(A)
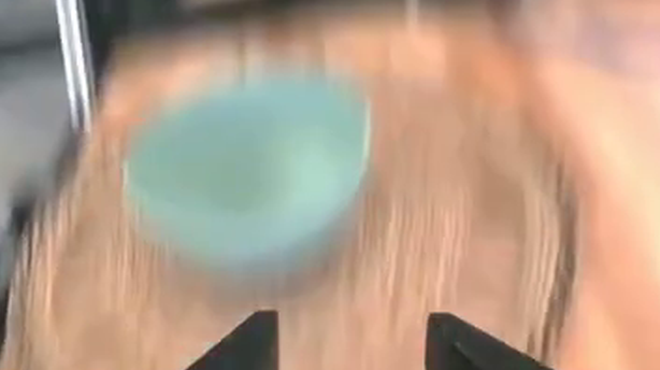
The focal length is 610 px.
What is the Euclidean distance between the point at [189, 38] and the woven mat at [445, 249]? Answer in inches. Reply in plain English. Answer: A straight line from the point at [189, 38] to the woven mat at [445, 249] would be 15.1 in long.
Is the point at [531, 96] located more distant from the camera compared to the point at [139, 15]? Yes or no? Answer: no
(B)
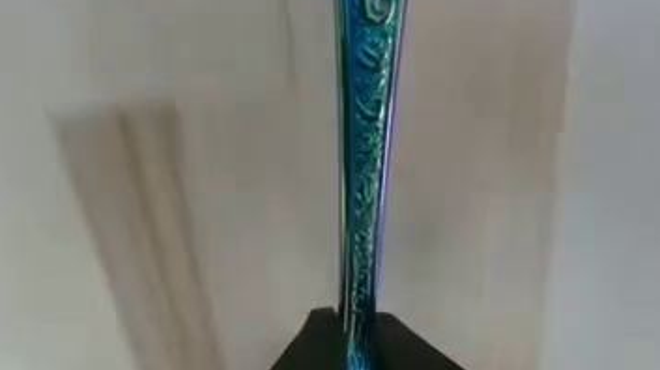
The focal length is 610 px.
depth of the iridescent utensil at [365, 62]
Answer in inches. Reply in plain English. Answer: The photo places the iridescent utensil at [365, 62] at a depth of 3.3 in.
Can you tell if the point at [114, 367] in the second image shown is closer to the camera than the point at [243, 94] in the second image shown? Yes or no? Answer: no
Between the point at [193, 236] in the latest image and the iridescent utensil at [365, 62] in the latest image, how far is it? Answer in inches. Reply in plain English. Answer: Measured in 3D, the distance from the iridescent utensil at [365, 62] in the latest image to the point at [193, 236] in the latest image is 1.9 in.
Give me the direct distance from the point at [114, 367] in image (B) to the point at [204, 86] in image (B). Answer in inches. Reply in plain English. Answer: Straight-line distance, the point at [114, 367] in image (B) to the point at [204, 86] in image (B): 2.6 in.
